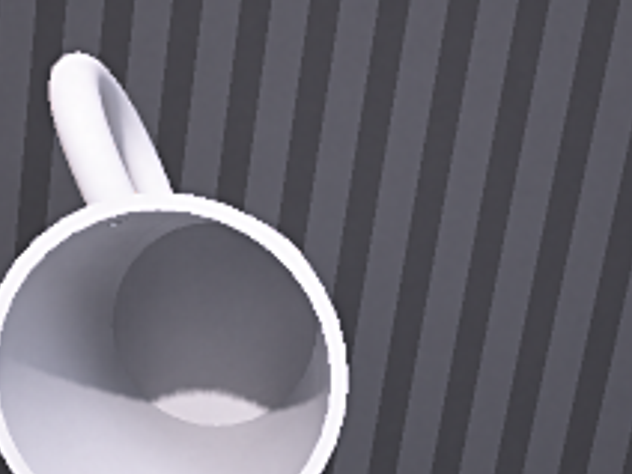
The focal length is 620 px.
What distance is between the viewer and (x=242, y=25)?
0.629ft

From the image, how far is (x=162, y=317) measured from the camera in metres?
0.186

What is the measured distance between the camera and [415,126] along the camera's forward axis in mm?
193

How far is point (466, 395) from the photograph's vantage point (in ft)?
0.632

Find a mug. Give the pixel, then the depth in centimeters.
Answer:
(156, 350), 18.5 centimeters

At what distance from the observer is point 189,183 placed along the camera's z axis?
0.191 metres
